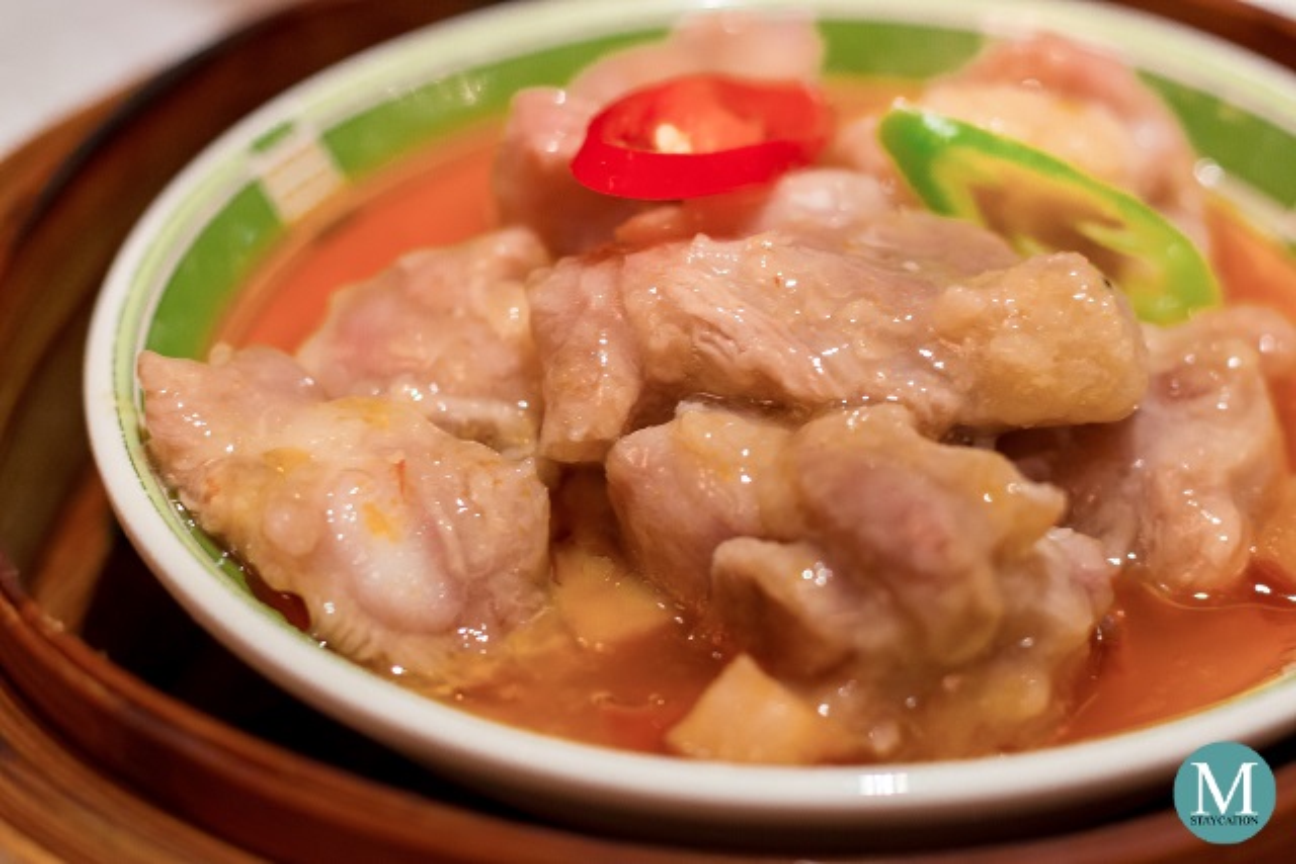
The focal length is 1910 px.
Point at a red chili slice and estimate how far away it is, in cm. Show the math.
Pixel: (701, 136)
Endpoints: (572, 160), (831, 116)
Size in the image = sqrt((831 - 572)^2 + (160 - 116)^2) = 263 px
Physical size ≈ 2.5 cm
Depth = focal length * physical size / size in the image = 1910 * 2.5 / 263 = 18.2 cm
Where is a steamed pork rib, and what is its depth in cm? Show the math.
Pixel: (833, 332)
Endpoints: (535, 332), (1137, 326)
Size in the image = sqrt((1137 - 535)^2 + (332 - 326)^2) = 602 px
Physical size ≈ 5.0 cm
Depth = focal length * physical size / size in the image = 1910 * 5.0 / 602 = 15.9 cm
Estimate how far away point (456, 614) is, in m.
0.155
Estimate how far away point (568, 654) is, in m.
0.159
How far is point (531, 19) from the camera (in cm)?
23.2
